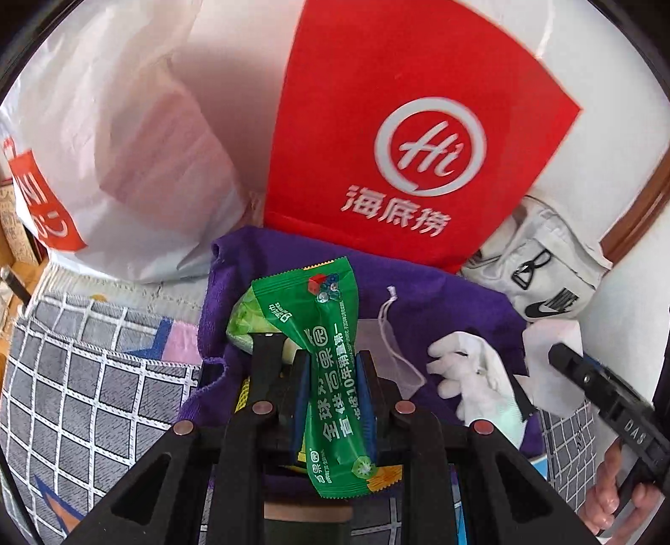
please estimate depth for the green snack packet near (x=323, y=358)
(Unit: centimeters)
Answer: Around 12 cm
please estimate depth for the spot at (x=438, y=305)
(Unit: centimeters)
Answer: Around 27 cm
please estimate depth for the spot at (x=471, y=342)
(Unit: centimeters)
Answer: Around 23 cm
